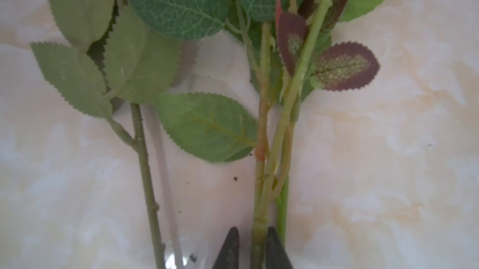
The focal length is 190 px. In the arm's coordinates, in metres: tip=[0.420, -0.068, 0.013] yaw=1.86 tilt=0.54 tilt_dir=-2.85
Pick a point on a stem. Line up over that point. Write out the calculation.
Stem: at (153, 207)
Where the gripper would land: (249, 240)
Offset right in the image: about -0.048 m
Offset up in the image: about 0.015 m
Image right, in the arm's axes = (cos(yaw), sin(yaw)) = (cos(1.86), sin(1.86)) = (-0.285, 0.958)
Image up, in the arm's axes = (-sin(yaw), cos(yaw)) = (-0.958, -0.285)
Move = offset right * image right + offset up * image up = -0.048 * (-0.285, 0.958) + 0.015 * (-0.958, -0.285) = (-0.001, -0.050) m
Target = tip + move = (0.420, -0.068) + (-0.001, -0.050) = (0.419, -0.118) m
Length of the move = sqrt((-0.001)^2 + (-0.050)^2) = 0.050 m
Already lined up (within 0.02 m)? 0.050 >= 0.02, so no
